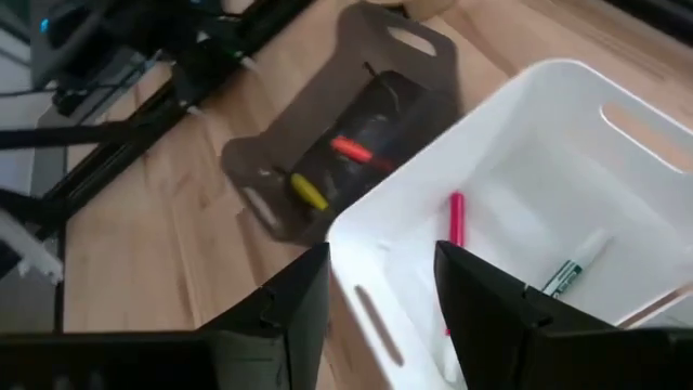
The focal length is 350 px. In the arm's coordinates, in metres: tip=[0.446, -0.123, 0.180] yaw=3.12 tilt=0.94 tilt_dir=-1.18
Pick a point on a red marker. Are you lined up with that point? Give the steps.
Red marker: at (456, 198)
Where the gripper would land if lowered straight down: (489, 321)
Gap right in the picture ≈ -0.007 m
Gap up in the picture ≈ 0.091 m
Picture right, in the arm's axes = (cos(yaw), sin(yaw)) = (cos(3.12), sin(3.12)) = (-1.000, 0.022)
Picture up, in the arm's axes = (-sin(yaw), cos(yaw)) = (-0.022, -1.000)
Move = gap right × picture right + gap up × picture up = -0.007 × (-1.000, 0.022) + 0.091 × (-0.022, -1.000) = (0.005, -0.091) m
Goal = tip + move = (0.446, -0.123) + (0.005, -0.091) = (0.451, -0.214) m
Length of the move = √(0.005² + (-0.091)²) = 0.091 m
Lined up (within 0.02 m)? 0.091 ≥ 0.02, so no
